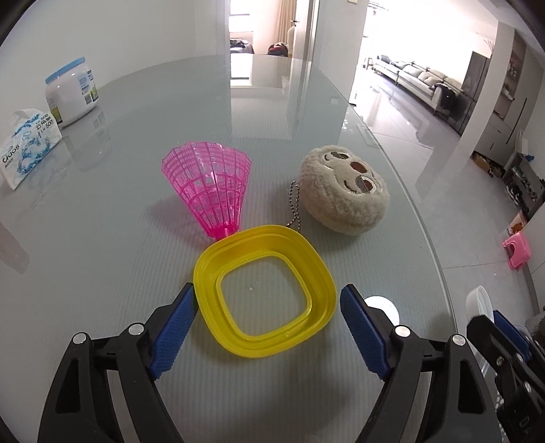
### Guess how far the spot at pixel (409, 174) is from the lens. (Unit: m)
Around 1.531 metres.

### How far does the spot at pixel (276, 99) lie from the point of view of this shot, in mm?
I'd estimate 327 millimetres.

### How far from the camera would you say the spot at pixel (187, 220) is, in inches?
Somewhere near 6.3 inches.

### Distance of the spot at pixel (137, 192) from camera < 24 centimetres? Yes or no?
yes

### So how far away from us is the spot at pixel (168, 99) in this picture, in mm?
I'd estimate 334 millimetres.

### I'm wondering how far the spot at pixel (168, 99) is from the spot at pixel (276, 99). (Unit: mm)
Roughly 206 millimetres in a straight line.

